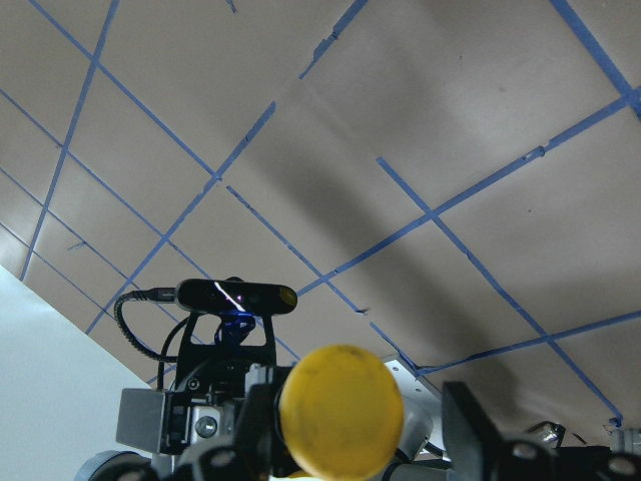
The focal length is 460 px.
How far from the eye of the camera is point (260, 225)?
75.1 centimetres

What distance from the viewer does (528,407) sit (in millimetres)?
758

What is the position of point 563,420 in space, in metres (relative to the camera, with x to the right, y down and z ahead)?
(0.381, 0.293, 0.741)

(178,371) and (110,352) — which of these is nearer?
(178,371)

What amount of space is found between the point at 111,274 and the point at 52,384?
52.9 centimetres

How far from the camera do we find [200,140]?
68.8 cm

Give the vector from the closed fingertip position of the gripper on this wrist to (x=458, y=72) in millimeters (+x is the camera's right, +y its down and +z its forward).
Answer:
(125, -230, 317)

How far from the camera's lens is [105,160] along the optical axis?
0.819m

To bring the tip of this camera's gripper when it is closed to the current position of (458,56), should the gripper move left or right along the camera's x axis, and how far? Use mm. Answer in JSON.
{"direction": "right", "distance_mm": 123}

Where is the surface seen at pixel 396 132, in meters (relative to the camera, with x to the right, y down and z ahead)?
(0.083, -0.124, 0.548)

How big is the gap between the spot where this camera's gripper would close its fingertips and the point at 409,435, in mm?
741

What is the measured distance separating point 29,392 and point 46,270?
38.1cm

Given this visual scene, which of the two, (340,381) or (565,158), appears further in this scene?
(565,158)

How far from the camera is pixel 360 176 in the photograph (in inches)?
24.02

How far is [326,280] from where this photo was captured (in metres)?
0.771

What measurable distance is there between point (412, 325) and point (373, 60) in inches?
16.70

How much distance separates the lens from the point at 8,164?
3.171ft

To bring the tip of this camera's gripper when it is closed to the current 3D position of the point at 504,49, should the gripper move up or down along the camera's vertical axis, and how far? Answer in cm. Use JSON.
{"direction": "up", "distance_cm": 24.2}

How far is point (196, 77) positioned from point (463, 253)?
1.398 feet

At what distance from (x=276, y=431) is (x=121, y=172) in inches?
30.76

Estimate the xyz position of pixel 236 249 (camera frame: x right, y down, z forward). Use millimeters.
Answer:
(-158, 20, 817)

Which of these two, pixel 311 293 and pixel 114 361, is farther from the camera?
pixel 114 361

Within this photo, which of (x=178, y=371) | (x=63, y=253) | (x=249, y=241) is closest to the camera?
(x=178, y=371)

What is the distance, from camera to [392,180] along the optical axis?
1.943ft

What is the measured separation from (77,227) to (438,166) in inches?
32.33

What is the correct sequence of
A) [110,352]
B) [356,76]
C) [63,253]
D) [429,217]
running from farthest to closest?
[110,352]
[63,253]
[429,217]
[356,76]

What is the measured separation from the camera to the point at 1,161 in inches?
38.17
